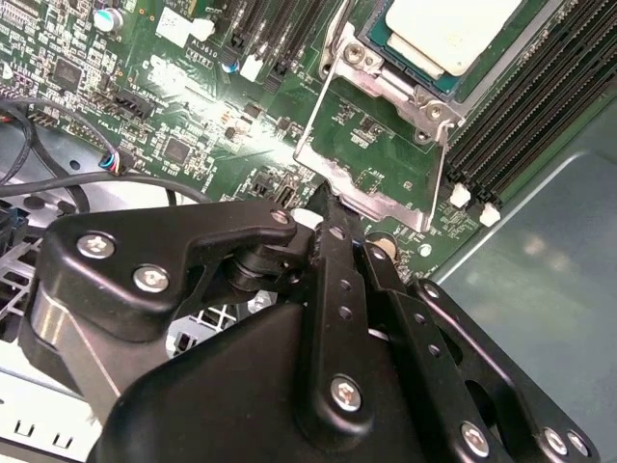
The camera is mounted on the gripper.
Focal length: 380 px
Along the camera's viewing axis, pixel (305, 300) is 0.092 m out.
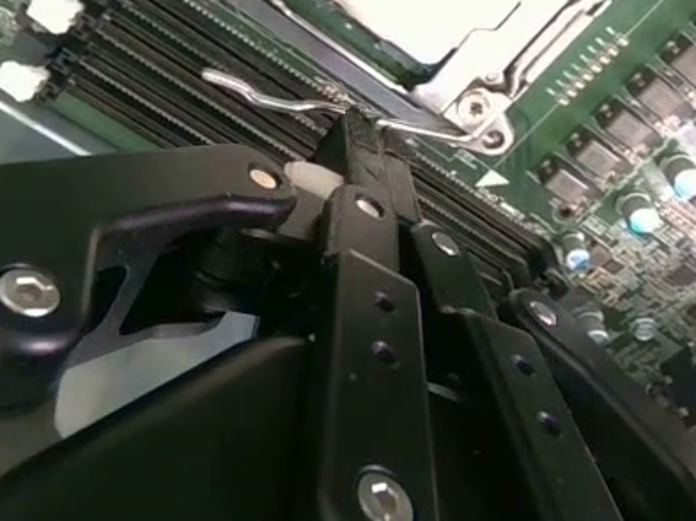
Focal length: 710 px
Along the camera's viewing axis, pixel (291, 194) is 0.111 m out.
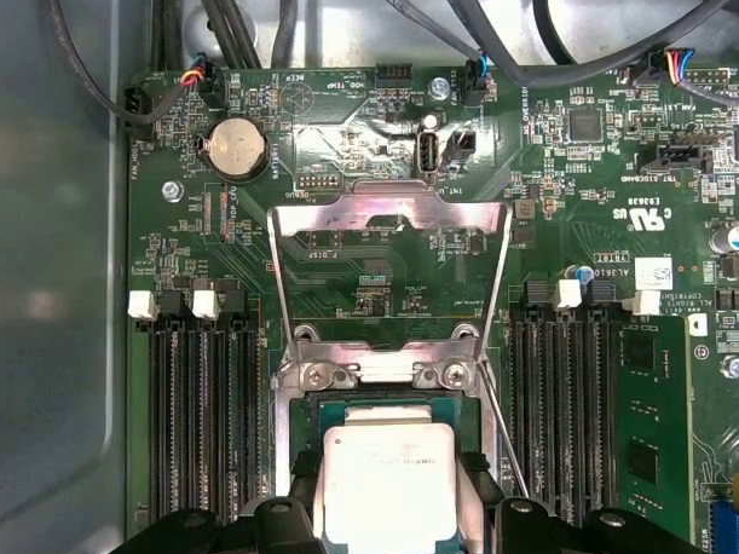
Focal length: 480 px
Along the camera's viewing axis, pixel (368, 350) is 0.159 m out.
